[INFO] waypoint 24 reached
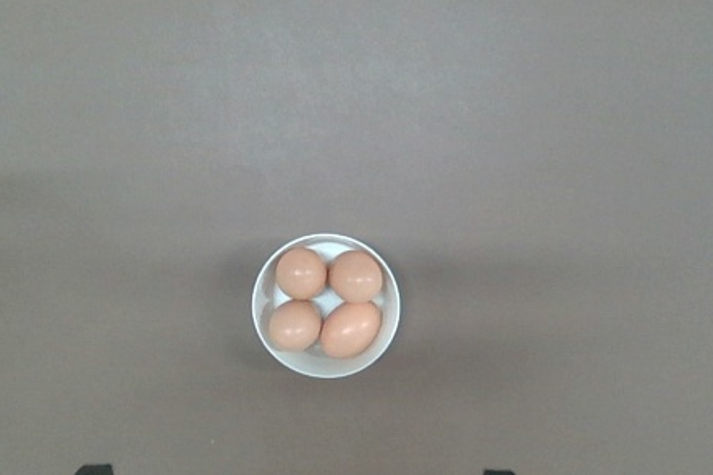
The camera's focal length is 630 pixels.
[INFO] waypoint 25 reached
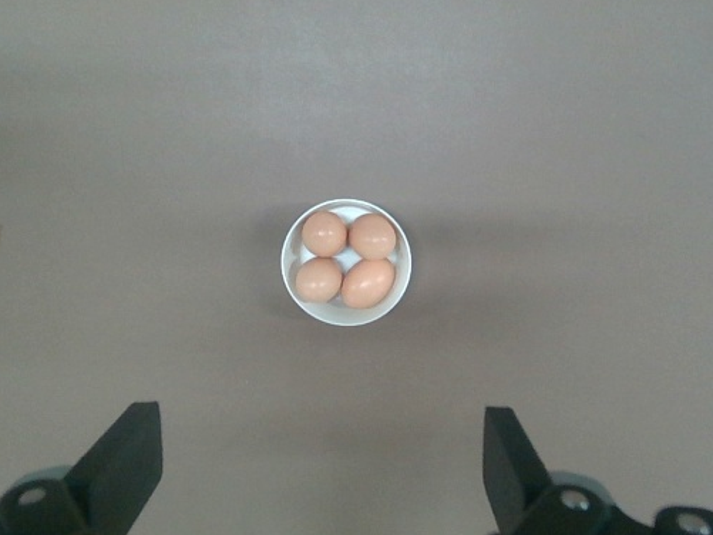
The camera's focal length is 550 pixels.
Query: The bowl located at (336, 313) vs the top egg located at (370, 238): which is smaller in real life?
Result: the top egg
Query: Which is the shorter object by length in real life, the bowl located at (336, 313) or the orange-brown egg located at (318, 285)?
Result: the orange-brown egg
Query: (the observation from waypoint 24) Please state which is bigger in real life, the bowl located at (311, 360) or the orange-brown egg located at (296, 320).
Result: the bowl
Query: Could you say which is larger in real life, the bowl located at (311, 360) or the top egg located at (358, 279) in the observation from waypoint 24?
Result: the bowl
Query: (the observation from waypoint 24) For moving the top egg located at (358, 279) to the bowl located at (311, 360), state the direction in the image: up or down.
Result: down
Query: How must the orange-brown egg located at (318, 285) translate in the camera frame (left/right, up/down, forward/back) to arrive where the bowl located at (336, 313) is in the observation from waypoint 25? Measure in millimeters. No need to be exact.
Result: 16 mm to the right, then 29 mm down, then 19 mm forward
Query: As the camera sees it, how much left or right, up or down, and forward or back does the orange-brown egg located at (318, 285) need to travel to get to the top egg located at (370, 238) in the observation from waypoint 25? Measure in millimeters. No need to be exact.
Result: 47 mm to the right, then 42 mm up, then 3 mm back
